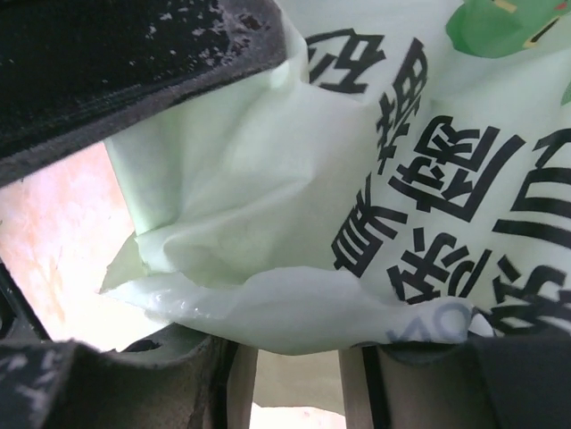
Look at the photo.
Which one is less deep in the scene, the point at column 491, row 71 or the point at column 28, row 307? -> the point at column 491, row 71
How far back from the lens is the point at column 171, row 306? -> ~3.2 in
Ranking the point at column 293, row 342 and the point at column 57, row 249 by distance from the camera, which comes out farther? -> the point at column 57, row 249
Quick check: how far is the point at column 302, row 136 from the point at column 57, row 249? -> ~10.7 in
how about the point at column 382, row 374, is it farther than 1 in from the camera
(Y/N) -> Y
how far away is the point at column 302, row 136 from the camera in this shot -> ~3.4 in
